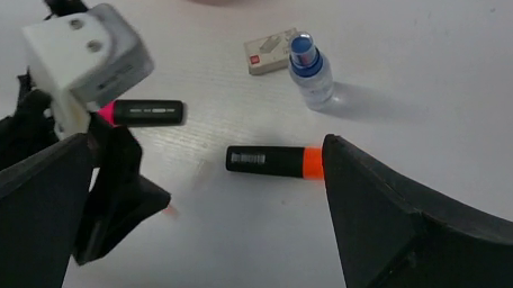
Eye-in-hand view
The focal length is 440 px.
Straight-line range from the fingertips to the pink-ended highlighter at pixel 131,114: 31.5 cm.
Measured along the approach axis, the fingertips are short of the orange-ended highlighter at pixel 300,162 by 11.9 cm.
